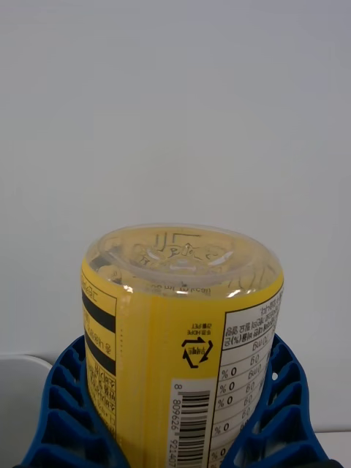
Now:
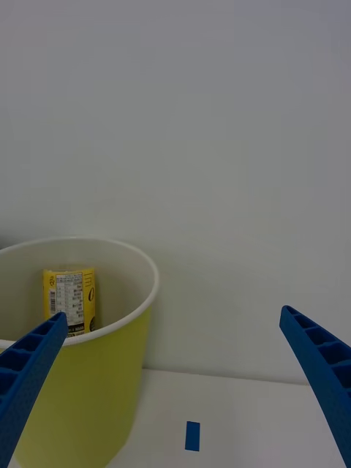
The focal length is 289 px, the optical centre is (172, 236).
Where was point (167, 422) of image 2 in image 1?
out of view
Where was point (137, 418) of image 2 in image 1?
out of view
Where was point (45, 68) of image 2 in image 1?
[107, 212]
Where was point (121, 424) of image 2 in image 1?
out of view
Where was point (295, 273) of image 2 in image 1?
out of view
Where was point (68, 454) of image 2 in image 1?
out of view
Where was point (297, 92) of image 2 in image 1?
out of view
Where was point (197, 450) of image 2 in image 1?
out of view
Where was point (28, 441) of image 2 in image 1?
out of view
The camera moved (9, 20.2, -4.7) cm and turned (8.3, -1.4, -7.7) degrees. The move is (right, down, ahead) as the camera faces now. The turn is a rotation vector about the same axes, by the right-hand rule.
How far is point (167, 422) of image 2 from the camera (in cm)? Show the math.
Match in image 1: out of view, so can't triangulate
Depth by eye ≈ 40.0 cm
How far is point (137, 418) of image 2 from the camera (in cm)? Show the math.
Match in image 1: out of view, so can't triangulate
Depth by eye ≈ 40.1 cm
